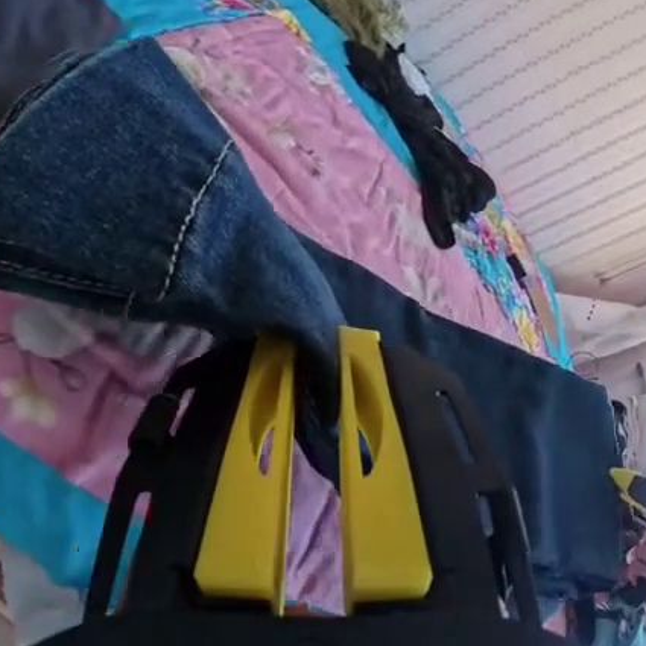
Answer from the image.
* **farther object (the point at (608, 285) | the point at (522, 643)):** The point at (608, 285)
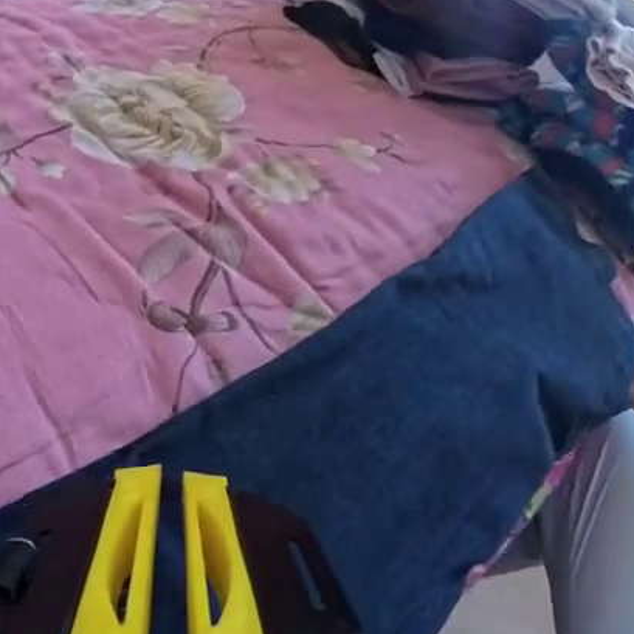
* **farther object (the point at (143, 289) | the point at (282, 454)):** The point at (143, 289)
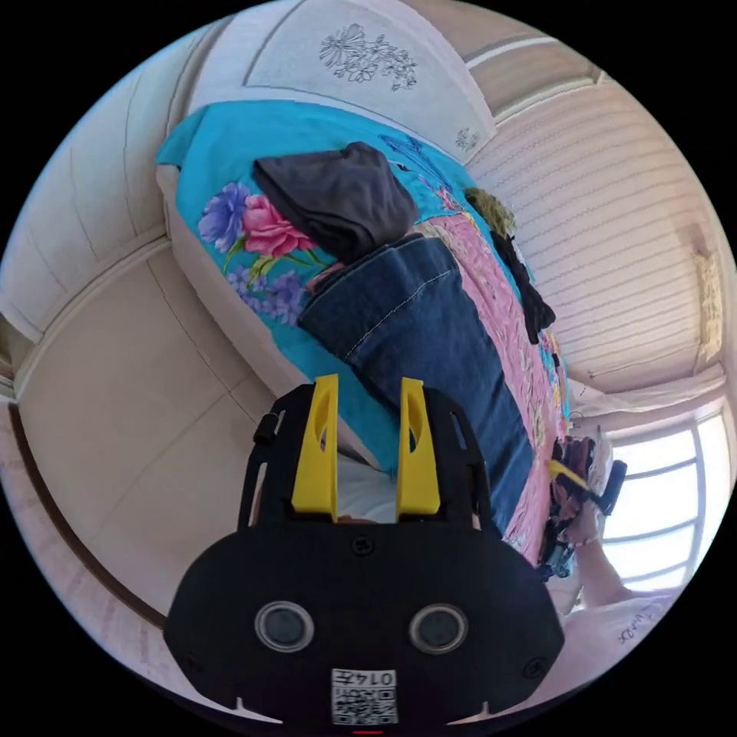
* **farther object (the point at (411, 206) | the point at (387, 464)):** The point at (411, 206)
